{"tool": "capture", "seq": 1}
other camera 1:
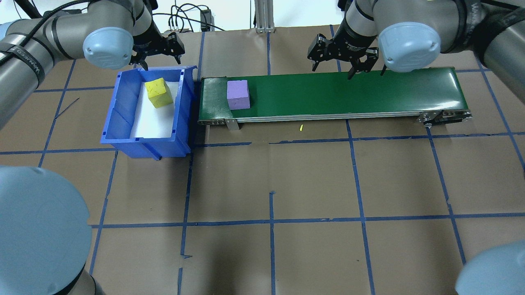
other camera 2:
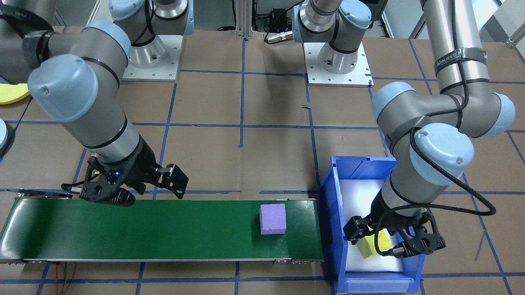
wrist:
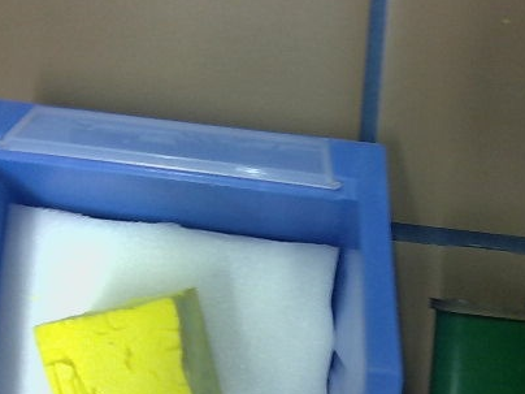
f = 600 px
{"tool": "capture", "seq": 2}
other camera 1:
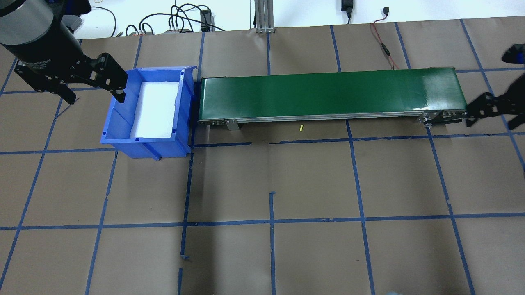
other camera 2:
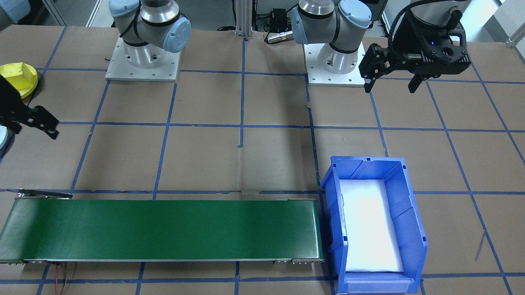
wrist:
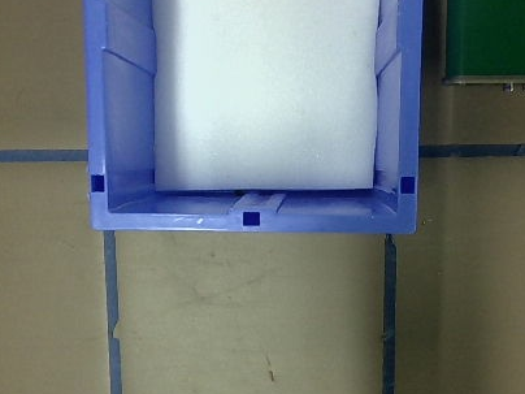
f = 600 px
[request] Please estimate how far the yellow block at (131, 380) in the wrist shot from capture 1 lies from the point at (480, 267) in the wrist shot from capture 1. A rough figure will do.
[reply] They're about 20 cm apart.
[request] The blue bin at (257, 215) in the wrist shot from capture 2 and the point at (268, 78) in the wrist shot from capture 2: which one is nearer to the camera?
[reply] The blue bin at (257, 215) in the wrist shot from capture 2 sits closer.
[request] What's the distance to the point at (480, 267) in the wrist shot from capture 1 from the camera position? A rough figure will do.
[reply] Around 33 cm.
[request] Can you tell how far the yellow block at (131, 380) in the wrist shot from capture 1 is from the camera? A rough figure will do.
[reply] Around 25 cm.
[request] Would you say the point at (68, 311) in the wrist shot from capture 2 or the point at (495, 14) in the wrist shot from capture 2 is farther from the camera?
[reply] The farther one is the point at (68, 311) in the wrist shot from capture 2.
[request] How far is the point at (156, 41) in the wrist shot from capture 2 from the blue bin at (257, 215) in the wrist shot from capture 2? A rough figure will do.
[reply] About 18 cm.
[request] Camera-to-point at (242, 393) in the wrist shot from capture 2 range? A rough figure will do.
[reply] Approximately 52 cm.
